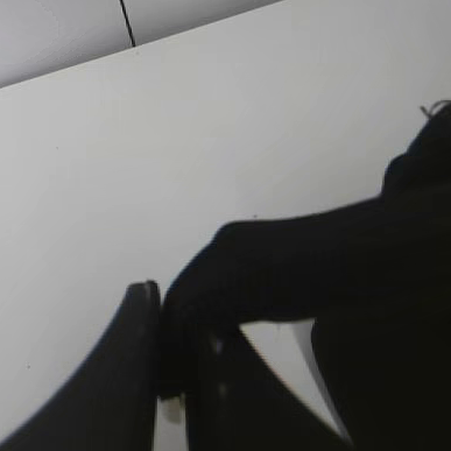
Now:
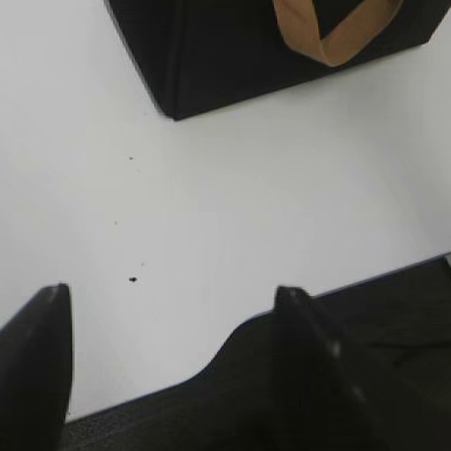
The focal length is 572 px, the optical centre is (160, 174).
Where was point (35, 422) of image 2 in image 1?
on the gripper
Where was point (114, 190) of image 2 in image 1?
out of view
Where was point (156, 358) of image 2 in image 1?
out of view
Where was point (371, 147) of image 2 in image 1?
out of view
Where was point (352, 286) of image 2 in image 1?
out of view
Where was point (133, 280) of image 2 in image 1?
out of view
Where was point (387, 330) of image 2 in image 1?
out of view
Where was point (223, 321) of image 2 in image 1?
out of view
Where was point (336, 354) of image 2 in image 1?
on the gripper
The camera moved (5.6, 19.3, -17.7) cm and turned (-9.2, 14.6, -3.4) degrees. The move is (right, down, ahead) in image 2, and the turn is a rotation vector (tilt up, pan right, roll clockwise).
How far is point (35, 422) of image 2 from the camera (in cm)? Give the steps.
Same point in image 1: it moves with the camera, so can't triangulate
Depth by eye ≈ 9.2 cm
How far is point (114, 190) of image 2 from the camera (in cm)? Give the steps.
Same point in image 1: out of view, so can't triangulate
Depth by eye ≈ 40.8 cm
